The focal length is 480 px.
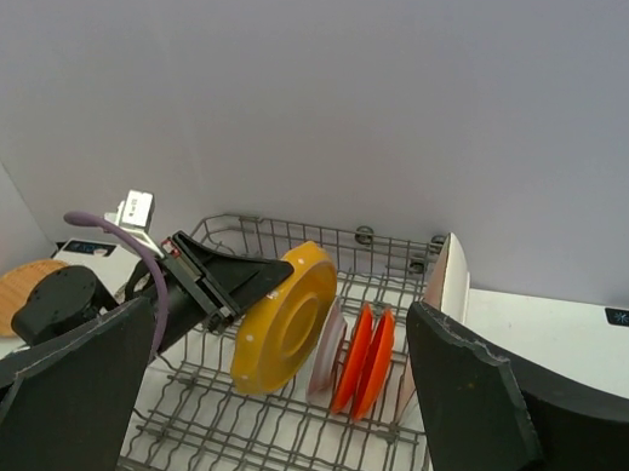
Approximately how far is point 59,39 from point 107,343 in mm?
708

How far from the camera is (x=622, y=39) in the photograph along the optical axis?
51.8cm

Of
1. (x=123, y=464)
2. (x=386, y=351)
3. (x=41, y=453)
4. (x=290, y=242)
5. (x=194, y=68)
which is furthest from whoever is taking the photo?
(x=290, y=242)

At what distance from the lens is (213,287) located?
43.8 centimetres

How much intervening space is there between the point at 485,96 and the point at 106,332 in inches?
22.76

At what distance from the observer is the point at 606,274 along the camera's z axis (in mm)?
712

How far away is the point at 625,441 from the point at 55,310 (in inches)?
14.57

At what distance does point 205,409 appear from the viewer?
0.640 meters

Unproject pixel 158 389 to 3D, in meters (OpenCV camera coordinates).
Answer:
(-0.228, 0.224, 0.672)

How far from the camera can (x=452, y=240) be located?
0.487 meters

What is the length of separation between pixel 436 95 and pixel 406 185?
0.145 meters

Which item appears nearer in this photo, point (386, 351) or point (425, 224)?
point (386, 351)

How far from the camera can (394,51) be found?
1.912 feet

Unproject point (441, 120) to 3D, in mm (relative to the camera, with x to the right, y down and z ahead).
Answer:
(164, -148, 626)

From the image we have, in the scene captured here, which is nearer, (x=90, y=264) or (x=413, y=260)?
(x=413, y=260)

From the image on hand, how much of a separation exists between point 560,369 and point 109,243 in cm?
82.1

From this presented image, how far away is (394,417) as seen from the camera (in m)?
0.613

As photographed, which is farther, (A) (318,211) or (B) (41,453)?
(A) (318,211)

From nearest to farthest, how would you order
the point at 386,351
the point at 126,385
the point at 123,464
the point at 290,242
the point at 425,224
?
the point at 126,385
the point at 386,351
the point at 123,464
the point at 425,224
the point at 290,242

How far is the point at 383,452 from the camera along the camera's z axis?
1.914 feet

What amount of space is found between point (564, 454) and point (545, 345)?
0.710 m

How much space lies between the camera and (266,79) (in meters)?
0.645

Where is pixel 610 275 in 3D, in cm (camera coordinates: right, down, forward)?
(43.9, 6.0, 71.1)
